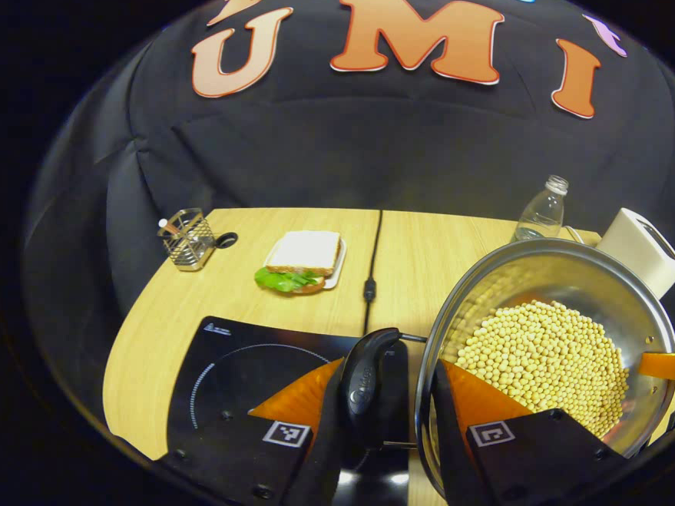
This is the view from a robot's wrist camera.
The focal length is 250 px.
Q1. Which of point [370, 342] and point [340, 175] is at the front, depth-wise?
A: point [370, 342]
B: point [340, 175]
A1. A: point [370, 342]

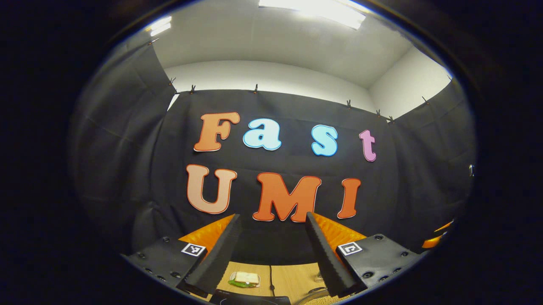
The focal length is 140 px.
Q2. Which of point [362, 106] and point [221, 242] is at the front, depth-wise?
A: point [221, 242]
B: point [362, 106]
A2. A: point [221, 242]

